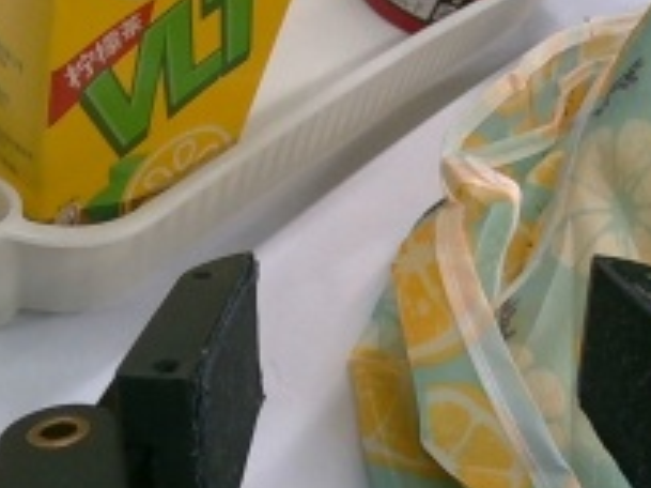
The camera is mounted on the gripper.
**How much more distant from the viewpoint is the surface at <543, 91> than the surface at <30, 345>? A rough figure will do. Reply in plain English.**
With the surface at <30, 345> set to zero depth, the surface at <543, 91> sits at 8 cm.

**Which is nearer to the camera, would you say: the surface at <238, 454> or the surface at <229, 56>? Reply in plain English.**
In this photo, of the surface at <238, 454> and the surface at <229, 56>, the one closer to the camera is the surface at <238, 454>.

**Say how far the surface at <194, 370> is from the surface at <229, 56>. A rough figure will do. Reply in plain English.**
The surface at <229, 56> lies at a distance from the surface at <194, 370> of about 11 cm.

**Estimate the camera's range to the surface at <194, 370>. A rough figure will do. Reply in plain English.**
The estimated depth of the surface at <194, 370> from the camera is 7 cm.

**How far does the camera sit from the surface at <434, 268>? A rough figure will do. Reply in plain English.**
The camera's distance to the surface at <434, 268> comes out to 15 cm.

